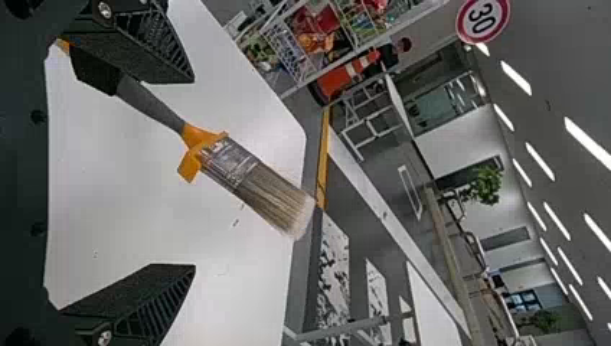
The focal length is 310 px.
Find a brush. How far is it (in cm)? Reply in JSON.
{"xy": [216, 156], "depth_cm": 22.5}
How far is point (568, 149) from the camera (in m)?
5.171
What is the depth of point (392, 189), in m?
4.952
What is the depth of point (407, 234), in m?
4.566
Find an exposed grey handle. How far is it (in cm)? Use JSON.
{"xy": [134, 94], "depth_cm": 23.1}
